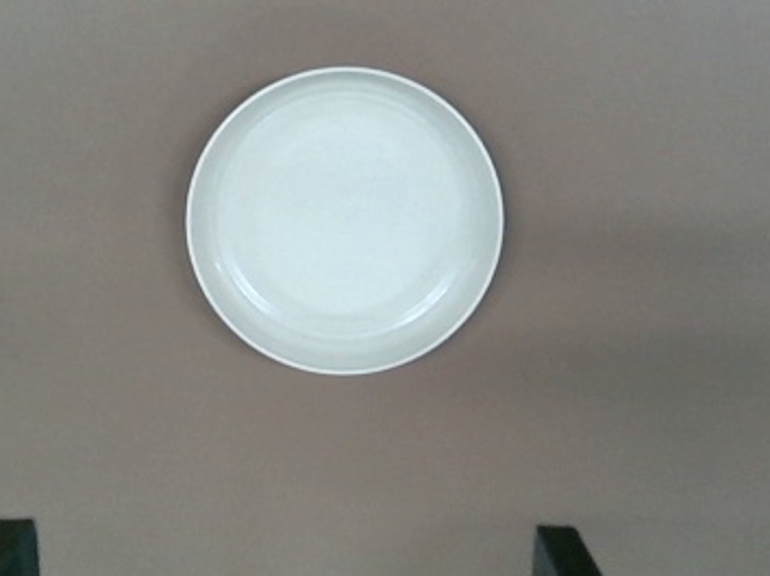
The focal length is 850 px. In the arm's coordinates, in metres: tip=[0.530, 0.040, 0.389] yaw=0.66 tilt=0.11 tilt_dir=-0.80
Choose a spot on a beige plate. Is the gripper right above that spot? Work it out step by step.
Beige plate: at (344, 220)
Spot straight below the gripper: (318, 198)
Offset right in the picture ≈ 0.016 m
Offset up in the picture ≈ -0.015 m
Picture right, in the arm's axes = (cos(yaw), sin(yaw)) = (cos(0.66), sin(0.66)) = (0.790, 0.613)
Picture up, in the arm's axes = (-sin(yaw), cos(yaw)) = (-0.613, 0.790)
Move = offset right × picture right + offset up × picture up = 0.016 × (0.790, 0.613) + (-0.015) × (-0.613, 0.790) = (0.022, -0.002) m
Target = tip + move = (0.530, 0.040) + (0.022, -0.002) = (0.552, 0.038) m
Length of the move = √(0.022² + (-0.002)²) = 0.022 m
Lined up (within 0.02 m)? 0.022 ≥ 0.02, so no
